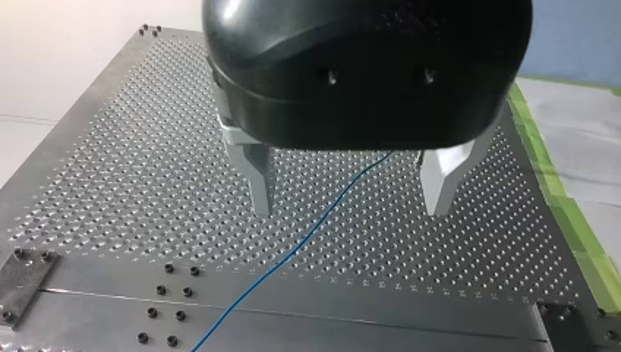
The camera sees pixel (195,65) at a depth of 0.91 m.
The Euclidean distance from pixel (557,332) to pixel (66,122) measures 0.76 m.
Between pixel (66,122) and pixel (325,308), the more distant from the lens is pixel (66,122).
